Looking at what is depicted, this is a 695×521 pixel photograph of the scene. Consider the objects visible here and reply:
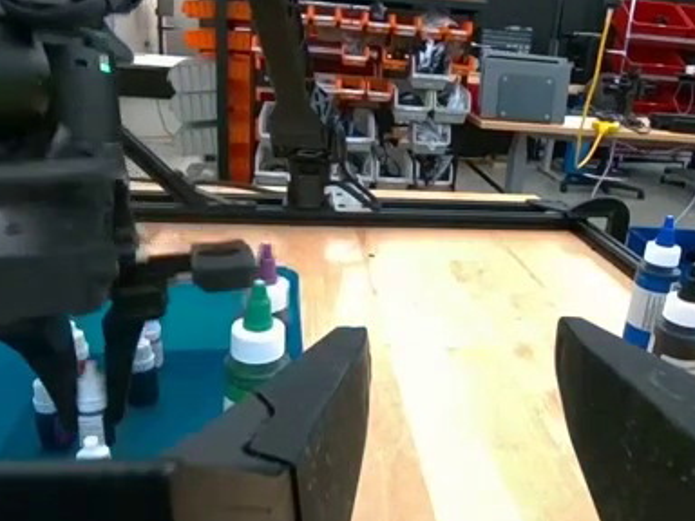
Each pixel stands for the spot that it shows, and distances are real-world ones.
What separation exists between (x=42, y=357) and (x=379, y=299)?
12.57 inches

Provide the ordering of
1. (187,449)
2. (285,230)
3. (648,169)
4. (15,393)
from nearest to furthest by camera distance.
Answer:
(187,449), (15,393), (285,230), (648,169)

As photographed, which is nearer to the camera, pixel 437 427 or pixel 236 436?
pixel 236 436

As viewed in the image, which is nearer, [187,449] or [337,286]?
[187,449]

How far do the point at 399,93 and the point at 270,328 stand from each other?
2086mm

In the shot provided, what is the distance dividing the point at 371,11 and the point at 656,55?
213.3cm

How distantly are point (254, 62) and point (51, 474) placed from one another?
2689 millimetres

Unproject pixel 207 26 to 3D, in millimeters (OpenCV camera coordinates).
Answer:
(-600, -1017, 2570)

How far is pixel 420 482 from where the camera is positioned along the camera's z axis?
0.343 metres

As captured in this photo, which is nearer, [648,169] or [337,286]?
[337,286]

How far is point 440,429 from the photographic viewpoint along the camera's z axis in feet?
1.269

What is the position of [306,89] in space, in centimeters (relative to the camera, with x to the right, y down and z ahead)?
(-4.3, -18.9, 64.7)

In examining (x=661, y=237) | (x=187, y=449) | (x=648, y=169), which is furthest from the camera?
(x=648, y=169)

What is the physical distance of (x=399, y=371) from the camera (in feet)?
1.481

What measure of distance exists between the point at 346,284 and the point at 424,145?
178.6 centimetres

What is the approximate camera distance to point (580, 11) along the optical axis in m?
3.867

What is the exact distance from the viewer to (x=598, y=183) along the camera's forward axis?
3.303 meters

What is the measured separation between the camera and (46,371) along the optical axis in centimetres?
31.5

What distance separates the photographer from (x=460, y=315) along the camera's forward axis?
54.3 cm

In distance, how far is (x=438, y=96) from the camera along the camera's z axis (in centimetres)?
226.2

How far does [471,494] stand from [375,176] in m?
2.026

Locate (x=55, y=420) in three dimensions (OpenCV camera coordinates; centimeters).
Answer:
(-16.6, 9.2, 35.7)

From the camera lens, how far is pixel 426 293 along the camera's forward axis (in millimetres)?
588
